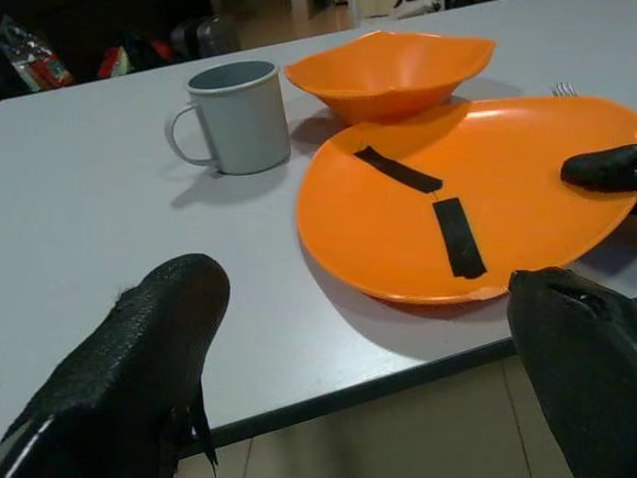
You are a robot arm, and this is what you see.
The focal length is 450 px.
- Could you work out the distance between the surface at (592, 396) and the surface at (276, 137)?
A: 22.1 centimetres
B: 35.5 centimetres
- B
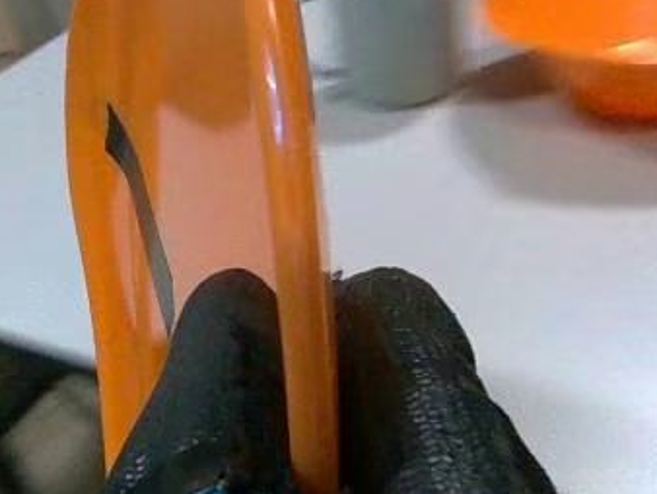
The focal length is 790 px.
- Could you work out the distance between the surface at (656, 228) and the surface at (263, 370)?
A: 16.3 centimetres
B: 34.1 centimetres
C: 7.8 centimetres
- B
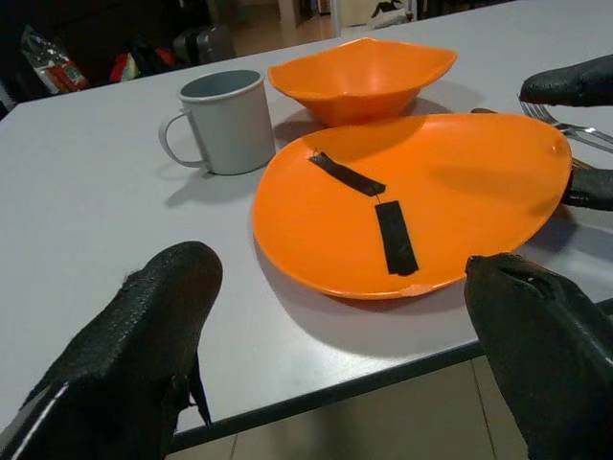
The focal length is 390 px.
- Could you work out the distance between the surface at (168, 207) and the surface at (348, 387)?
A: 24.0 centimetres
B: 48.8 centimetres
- A
